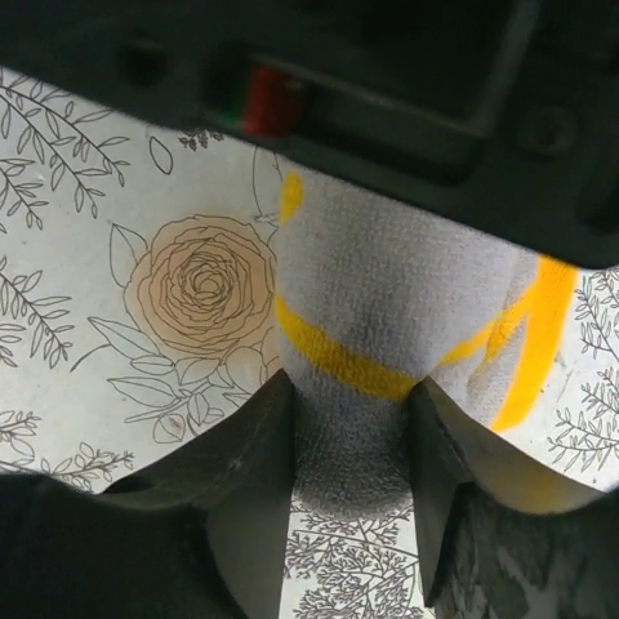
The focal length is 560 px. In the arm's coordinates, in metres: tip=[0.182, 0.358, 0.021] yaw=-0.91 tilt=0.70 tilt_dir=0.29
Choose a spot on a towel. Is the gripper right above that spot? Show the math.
Towel: at (415, 299)
Where the gripper would land: (351, 381)
Gap right in the picture ≈ 0.007 m
Gap up in the picture ≈ 0.026 m
Picture right, in the arm's axes = (cos(yaw), sin(yaw)) = (cos(-0.91), sin(-0.91)) = (0.614, -0.790)
Picture up, in the arm's axes = (-sin(yaw), cos(yaw)) = (0.790, 0.614)
Move = gap right · picture right + gap up · picture up = 0.007 · (0.614, -0.790) + 0.026 · (0.790, 0.614) = (0.025, 0.010) m
Target = tip + move = (0.182, 0.358) + (0.025, 0.010) = (0.207, 0.368) m
Distance to move = √(0.025² + 0.010²) = 0.027 m
Lined up (within 0.02 m)? 0.027 ≥ 0.02, so no
